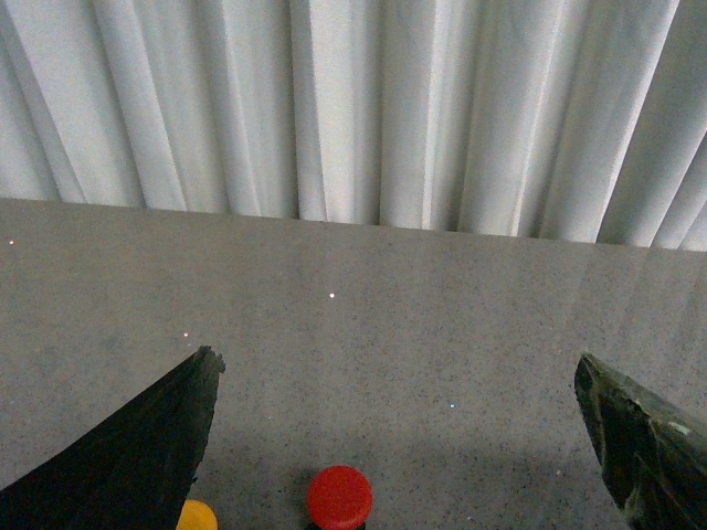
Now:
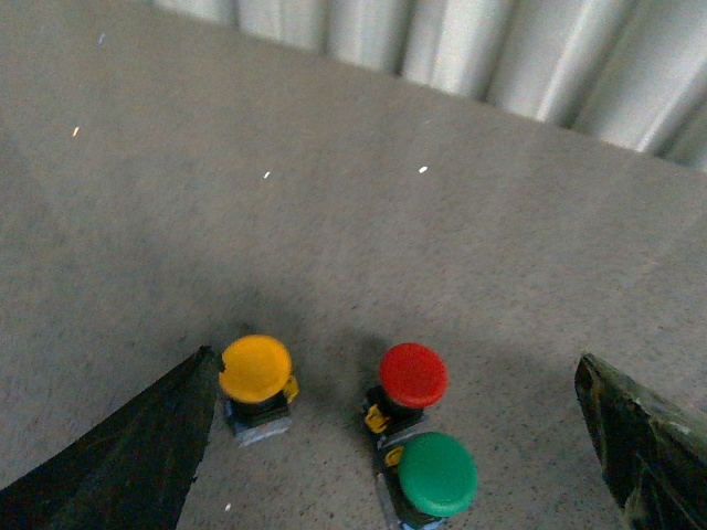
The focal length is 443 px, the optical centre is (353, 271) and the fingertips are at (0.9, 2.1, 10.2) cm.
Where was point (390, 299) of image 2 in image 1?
[320, 427]
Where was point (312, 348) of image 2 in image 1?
[249, 499]
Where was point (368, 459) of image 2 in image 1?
out of view
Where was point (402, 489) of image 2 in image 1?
out of view
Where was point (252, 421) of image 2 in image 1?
out of view
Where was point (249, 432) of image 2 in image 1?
out of view
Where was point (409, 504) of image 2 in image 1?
out of view
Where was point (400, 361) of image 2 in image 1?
[324, 487]
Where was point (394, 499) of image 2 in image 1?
out of view
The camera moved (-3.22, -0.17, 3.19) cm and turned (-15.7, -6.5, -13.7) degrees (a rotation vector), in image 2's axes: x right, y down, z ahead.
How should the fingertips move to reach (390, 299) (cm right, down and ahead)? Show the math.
Match in image 1: (320, 427)
Lens distortion: small
Corrected for the turn = (320, 427) rotated by (15.7, 6.5, 13.7) degrees = (351, 295)
Parallax in x = 351 - 390 = -39 px
Pixels from centre = 351 - 353 = -2 px
Depth = (focal length × move right - pixels from centre × move ahead) / parallax = (443 × (-3.22) - (-2) × 3.19) / (-39) = (-1426.46 - (-6.38)) / (-39) = -1420.08 / (-39) = 36.4 cm
Right of the camera = (x - centre x) × depth / focal length = (390 - 353) × 36.4 / 443 = 3.0 cm
Down from the camera = (y - centre y) × depth / focal length = (299 - 271) × 36.4 / 443 = 2.3 cm
From the fingertips = (right, down, depth) - fingertips = (3.0, 2.3, 36.4) - (0.9, 2.1, 10.2) = (2.1, 0.2, 26.2) cm
Between the fingers? no
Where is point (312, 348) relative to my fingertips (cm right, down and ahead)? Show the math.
Match in image 1: (249, 499)
Lens distortion: small
Corrected for the turn = (249, 499) rotated by (15.7, 6.5, 13.7) degrees = (276, 338)
Parallax in x = 276 - 312 = -36 px
Pixels from centre = 276 - 353 = -77 px
Depth = (focal length × move right - pixels from centre × move ahead) / parallax = (443 × (-3.22) - (-77) × 3.19) / (-36) = (-1426.46 - (-245.63)) / (-36) = -1180.83 / (-36) = 32.8 cm
Right of the camera = (x - centre x) × depth / focal length = (312 - 353) × 32.8 / 443 = -3.0 cm
Down from the camera = (y - centre y) × depth / focal length = (348 - 271) × 32.8 / 443 = 5.7 cm
From the fingertips = (right, down, depth) - fingertips = (-3.0, 5.7, 32.8) - (0.9, 2.1, 10.2) = (-3.9, 3.6, 22.6) cm
Between the fingers? no
